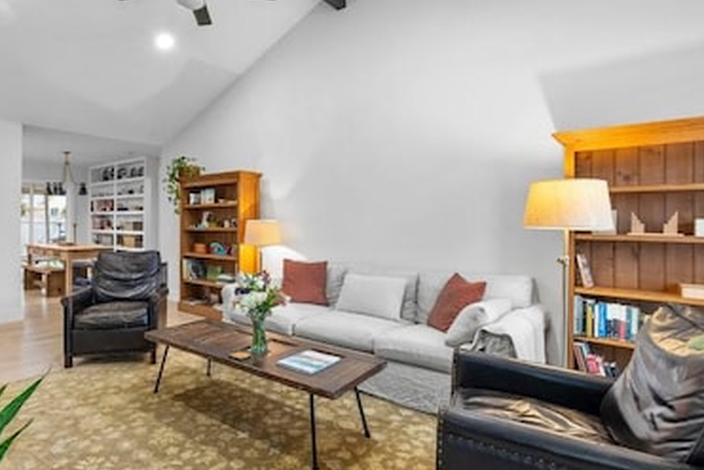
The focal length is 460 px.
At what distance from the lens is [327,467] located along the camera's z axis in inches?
88.8

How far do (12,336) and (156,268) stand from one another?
67.3 inches

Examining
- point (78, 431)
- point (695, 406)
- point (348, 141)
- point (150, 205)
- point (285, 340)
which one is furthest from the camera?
point (150, 205)

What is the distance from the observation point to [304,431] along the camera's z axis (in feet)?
8.48

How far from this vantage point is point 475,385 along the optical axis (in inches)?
91.4

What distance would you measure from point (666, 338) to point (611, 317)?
54.8 inches

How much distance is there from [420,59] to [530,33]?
33.6 inches

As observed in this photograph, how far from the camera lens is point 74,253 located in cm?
560

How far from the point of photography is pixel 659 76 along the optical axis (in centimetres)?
330

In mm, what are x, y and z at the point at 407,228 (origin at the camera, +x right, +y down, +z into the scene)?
(424, -69, 4243)

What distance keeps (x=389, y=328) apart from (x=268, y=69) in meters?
3.27

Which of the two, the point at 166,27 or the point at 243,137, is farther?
the point at 243,137

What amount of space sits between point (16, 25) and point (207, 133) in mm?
2527

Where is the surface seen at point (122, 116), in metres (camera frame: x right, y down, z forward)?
(-2.81, -1.45, 5.07)

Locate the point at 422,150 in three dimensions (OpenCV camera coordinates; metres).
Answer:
(0.55, -0.74, 4.15)

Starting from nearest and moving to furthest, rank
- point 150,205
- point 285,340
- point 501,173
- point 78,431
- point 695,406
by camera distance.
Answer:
point 695,406 < point 78,431 < point 285,340 < point 501,173 < point 150,205

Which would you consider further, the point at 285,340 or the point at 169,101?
the point at 169,101

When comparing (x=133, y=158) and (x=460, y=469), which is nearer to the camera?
(x=460, y=469)

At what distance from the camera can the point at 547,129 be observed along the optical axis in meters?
3.65

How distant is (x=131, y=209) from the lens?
23.7 feet

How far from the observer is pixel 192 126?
5815 mm

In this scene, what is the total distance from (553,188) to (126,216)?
6.72 metres

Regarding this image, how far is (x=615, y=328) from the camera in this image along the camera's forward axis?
3.19 m
